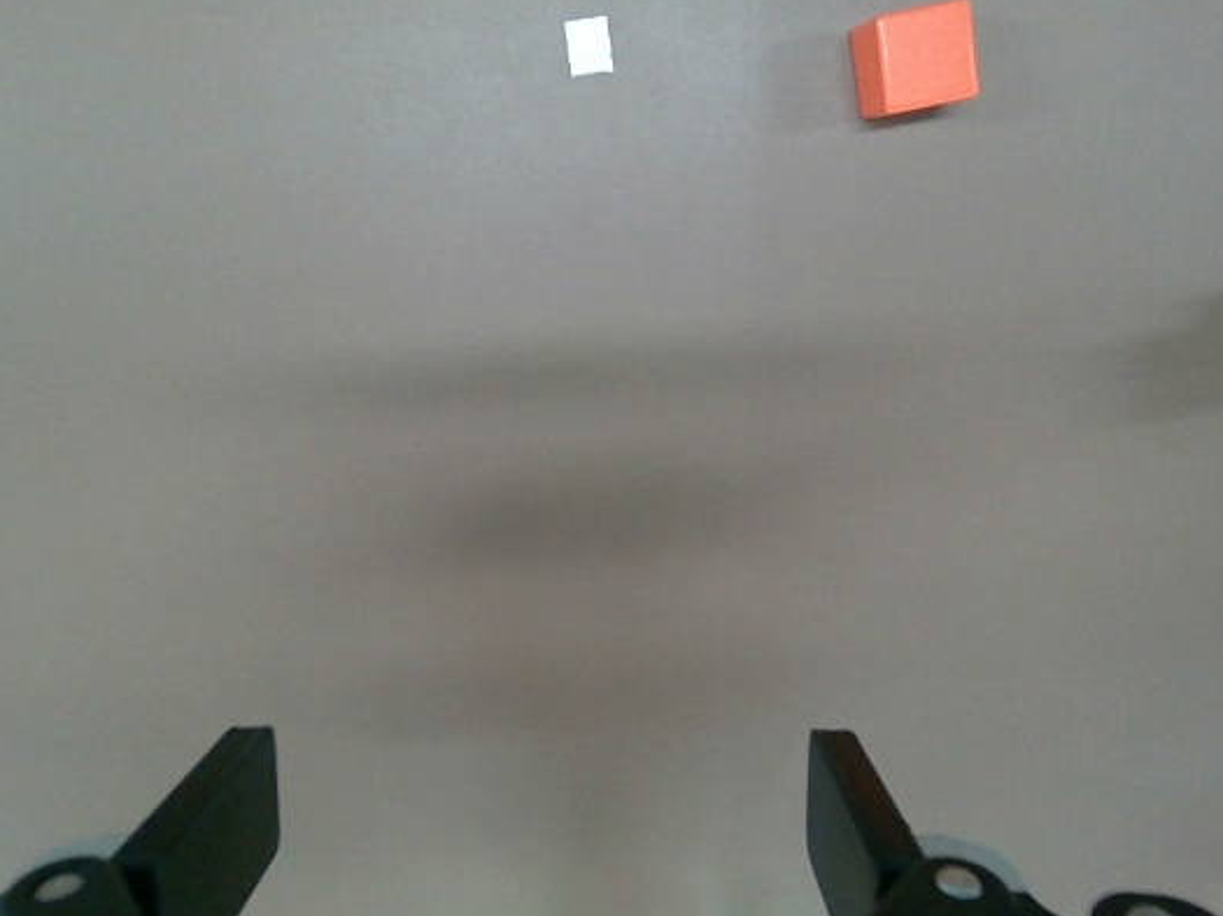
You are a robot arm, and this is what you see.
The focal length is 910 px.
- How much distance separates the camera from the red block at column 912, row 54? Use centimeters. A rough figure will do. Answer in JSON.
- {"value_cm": 46}
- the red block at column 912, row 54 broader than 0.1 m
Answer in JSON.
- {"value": false}
